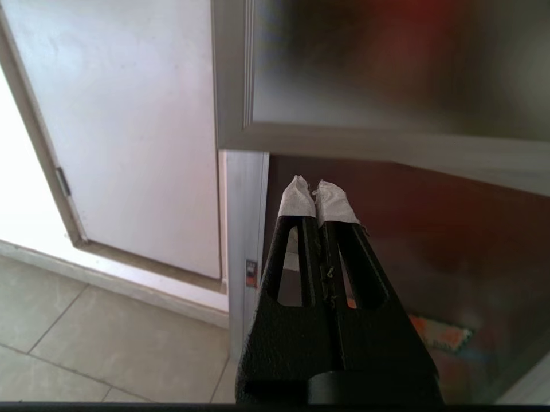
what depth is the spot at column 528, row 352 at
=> Approximately 0.63 m
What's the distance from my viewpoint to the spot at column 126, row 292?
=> Approximately 1.34 m
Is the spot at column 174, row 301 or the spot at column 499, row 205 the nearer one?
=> The spot at column 499, row 205
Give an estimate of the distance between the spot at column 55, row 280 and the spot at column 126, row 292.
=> Approximately 0.29 m
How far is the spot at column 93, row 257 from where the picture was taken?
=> Approximately 1.27 m
